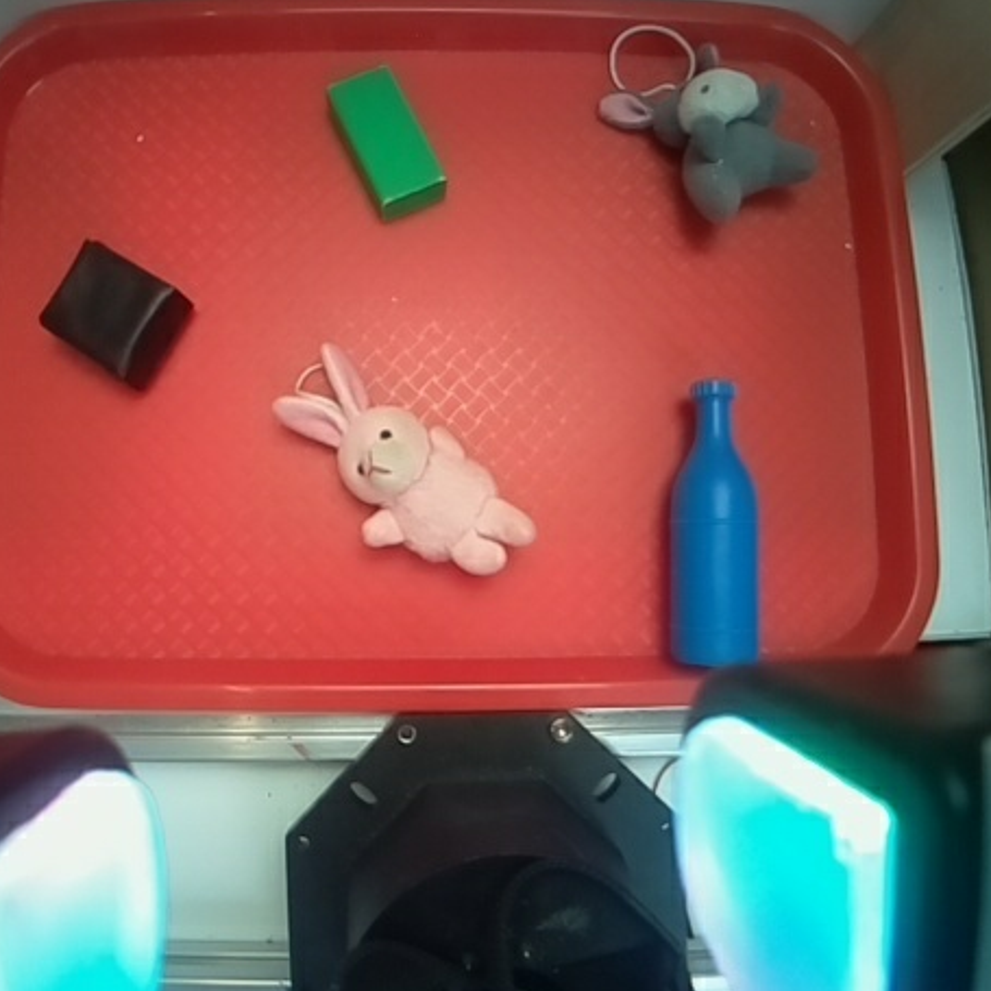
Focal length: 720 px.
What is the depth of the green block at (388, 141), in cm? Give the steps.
Actual span ≈ 3.0 cm
Opposite edges: (356, 157), (419, 127)
Span in pixels = √((419 − 356)² + (157 − 127)²) = 70 px
Distance from the camera = focal length × actual span / span in pixels = 720 × 3.0 / 70 = 30.9 cm
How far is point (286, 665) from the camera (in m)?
0.289
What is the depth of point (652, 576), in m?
0.298
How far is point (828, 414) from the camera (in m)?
0.306
